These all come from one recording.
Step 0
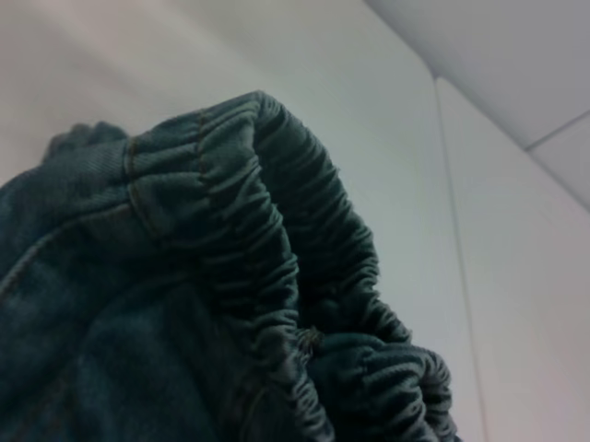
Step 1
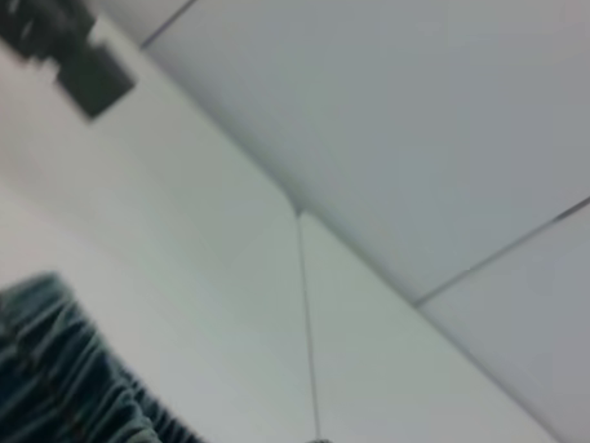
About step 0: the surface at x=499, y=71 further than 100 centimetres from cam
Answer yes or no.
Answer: No.
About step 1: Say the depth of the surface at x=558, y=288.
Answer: Roughly 81.5 centimetres.
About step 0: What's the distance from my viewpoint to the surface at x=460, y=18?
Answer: Estimated at 63.0 centimetres.
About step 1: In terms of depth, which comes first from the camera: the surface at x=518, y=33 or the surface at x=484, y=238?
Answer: Should be the surface at x=518, y=33.
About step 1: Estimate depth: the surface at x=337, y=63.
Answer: The camera is 65.3 centimetres from the surface at x=337, y=63.
